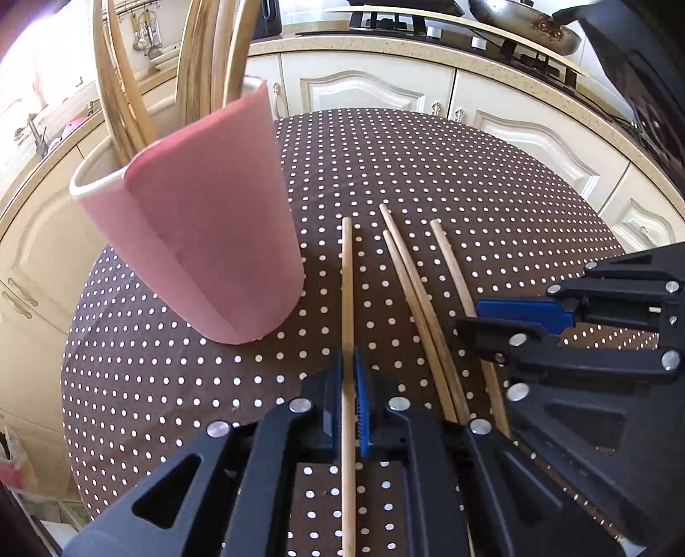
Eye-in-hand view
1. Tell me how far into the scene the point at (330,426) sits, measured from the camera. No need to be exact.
I'd estimate 7 centimeters.
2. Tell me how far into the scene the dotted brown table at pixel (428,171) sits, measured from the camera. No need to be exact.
I'd estimate 20 centimeters.
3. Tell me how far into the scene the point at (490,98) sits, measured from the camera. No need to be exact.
I'd estimate 33 centimeters.
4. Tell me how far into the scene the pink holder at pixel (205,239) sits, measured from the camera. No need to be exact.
I'd estimate 7 centimeters.
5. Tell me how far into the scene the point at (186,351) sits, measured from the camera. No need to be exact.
I'd estimate 13 centimeters.
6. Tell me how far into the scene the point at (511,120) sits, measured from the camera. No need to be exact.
I'd estimate 35 centimeters.
